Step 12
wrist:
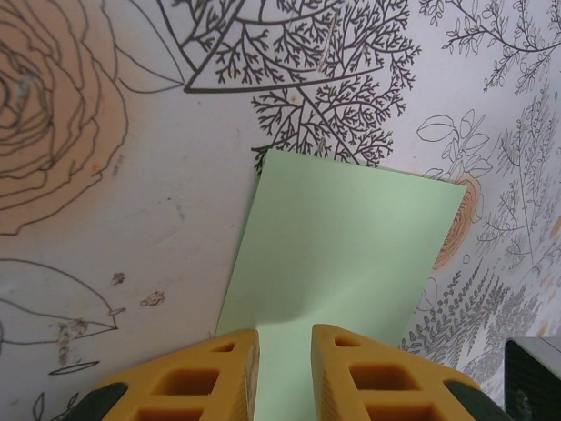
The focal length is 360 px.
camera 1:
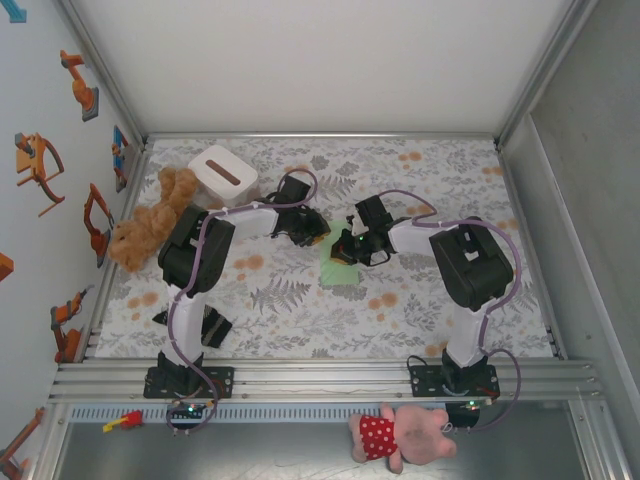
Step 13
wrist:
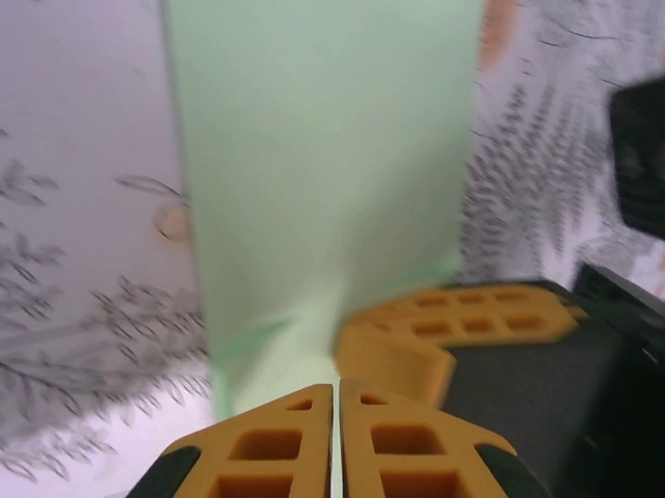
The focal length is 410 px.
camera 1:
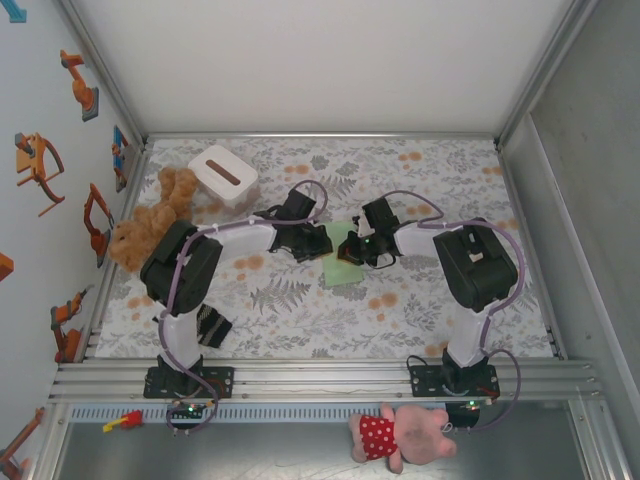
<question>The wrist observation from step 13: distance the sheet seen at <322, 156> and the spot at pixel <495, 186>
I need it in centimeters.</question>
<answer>~8.3 centimeters</answer>
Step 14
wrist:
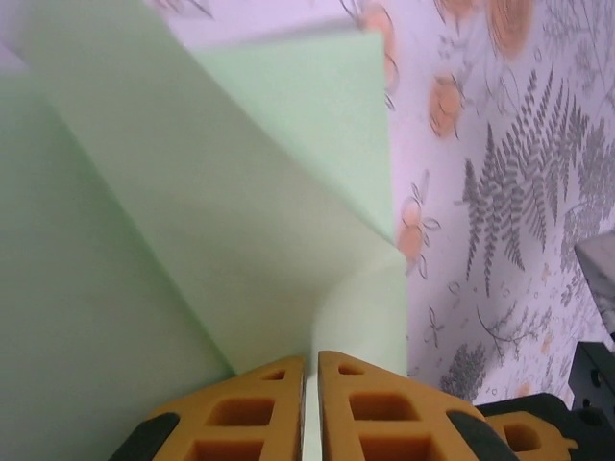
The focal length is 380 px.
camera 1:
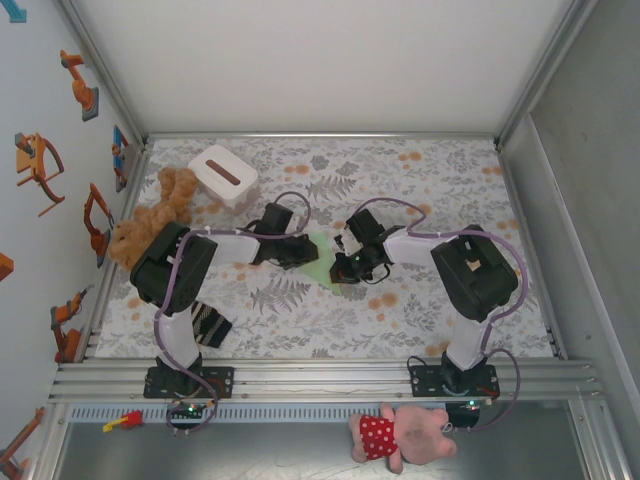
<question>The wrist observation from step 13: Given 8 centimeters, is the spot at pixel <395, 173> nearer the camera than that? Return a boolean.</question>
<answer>false</answer>
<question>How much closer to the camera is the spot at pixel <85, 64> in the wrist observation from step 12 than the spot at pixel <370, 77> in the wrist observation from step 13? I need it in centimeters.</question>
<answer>6.0 centimeters</answer>
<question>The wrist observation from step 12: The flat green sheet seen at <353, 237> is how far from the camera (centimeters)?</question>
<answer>~10.3 centimeters</answer>
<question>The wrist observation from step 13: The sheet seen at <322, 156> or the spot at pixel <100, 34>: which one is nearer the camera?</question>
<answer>the spot at pixel <100, 34></answer>
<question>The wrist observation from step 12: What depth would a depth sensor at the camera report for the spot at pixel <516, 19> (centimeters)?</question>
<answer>~11.7 centimeters</answer>
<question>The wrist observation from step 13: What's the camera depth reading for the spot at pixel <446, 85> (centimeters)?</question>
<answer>~12.7 centimeters</answer>
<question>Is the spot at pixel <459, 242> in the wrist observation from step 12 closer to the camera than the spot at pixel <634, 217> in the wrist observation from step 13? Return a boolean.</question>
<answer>false</answer>
